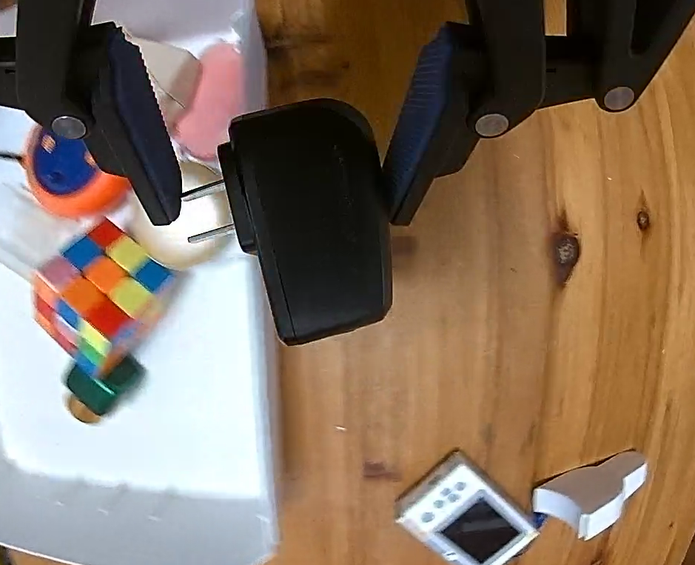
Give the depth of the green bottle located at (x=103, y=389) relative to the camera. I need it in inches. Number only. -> 8.9
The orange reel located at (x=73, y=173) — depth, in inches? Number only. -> 8.6
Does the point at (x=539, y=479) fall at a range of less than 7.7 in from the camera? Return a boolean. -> False
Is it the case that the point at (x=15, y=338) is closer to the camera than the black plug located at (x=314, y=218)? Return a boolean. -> False
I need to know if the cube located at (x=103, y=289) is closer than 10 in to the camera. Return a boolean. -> True
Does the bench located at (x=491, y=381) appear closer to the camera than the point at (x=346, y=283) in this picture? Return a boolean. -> False
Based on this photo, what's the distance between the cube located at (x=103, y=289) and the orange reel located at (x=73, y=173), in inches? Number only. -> 3.1
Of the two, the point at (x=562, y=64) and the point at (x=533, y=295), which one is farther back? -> point at (x=533, y=295)
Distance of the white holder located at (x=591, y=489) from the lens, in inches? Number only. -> 9.6
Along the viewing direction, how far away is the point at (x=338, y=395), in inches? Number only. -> 10.6
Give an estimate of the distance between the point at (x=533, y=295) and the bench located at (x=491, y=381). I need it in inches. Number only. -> 2.3
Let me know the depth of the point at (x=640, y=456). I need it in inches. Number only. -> 10.3
